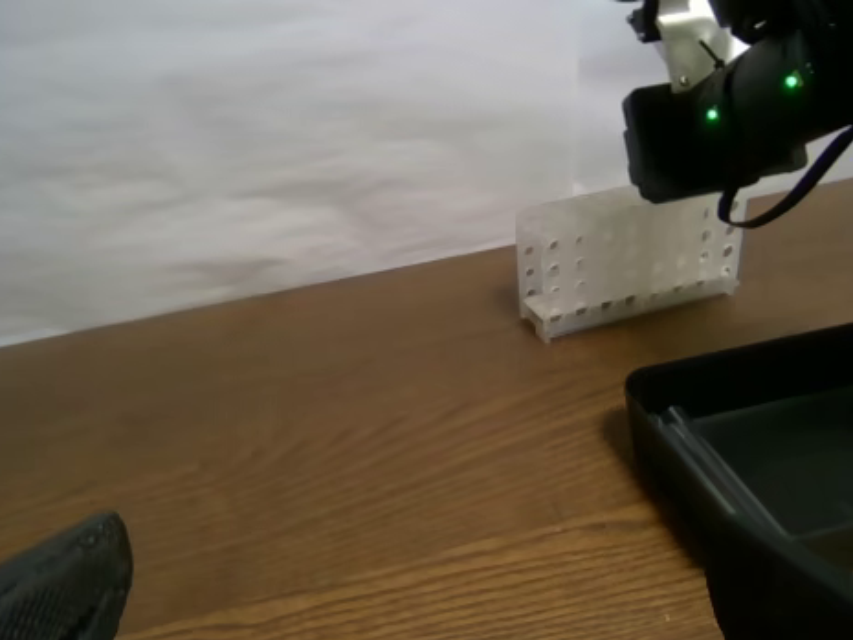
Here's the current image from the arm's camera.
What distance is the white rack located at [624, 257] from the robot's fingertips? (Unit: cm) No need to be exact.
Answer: 41
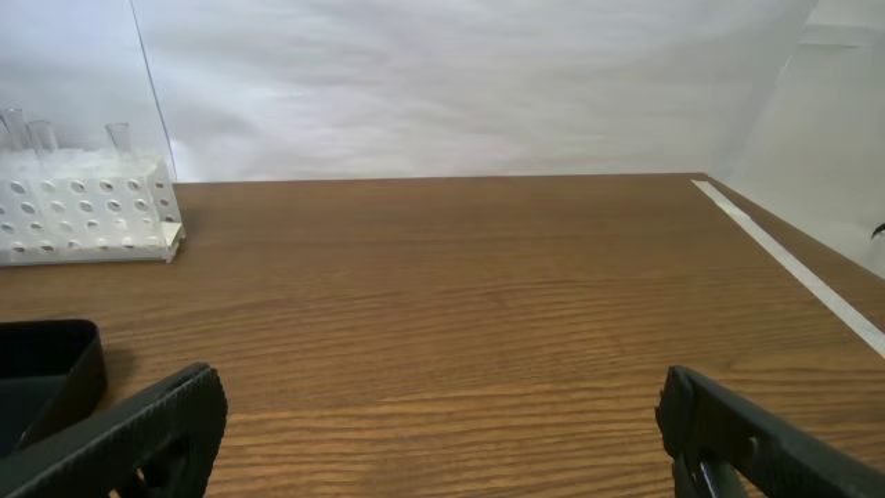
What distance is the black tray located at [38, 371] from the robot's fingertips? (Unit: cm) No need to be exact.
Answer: 35
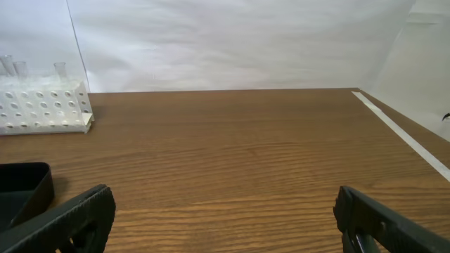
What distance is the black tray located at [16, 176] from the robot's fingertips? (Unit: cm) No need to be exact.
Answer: 34
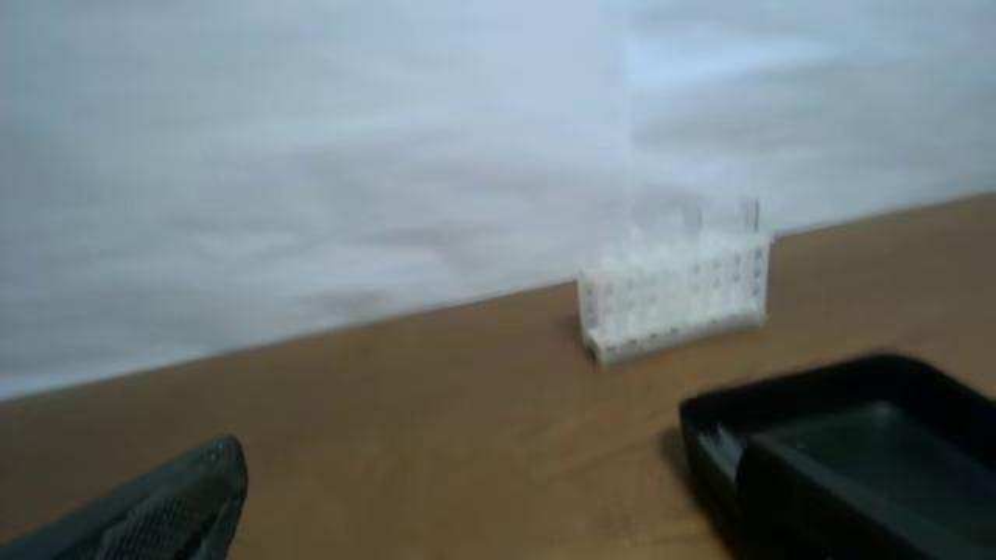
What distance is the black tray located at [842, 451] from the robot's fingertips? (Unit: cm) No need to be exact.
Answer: 36
